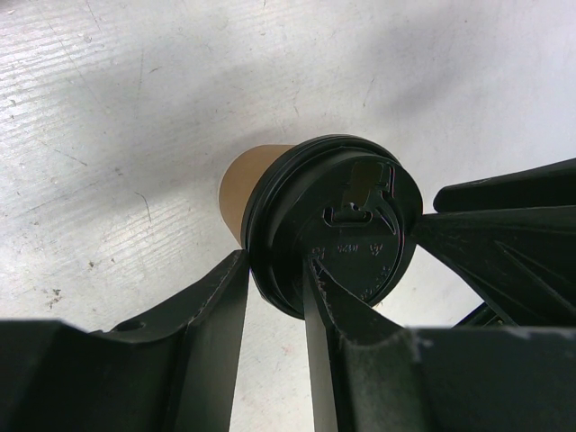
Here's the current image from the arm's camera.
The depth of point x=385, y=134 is 28.1 centimeters.
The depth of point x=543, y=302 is 13.0 centimeters.
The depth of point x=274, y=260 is 14.5 centimeters.
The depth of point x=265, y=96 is 22.5 centimeters.
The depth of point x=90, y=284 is 20.8 centimeters.
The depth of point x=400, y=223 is 16.7 centimeters.
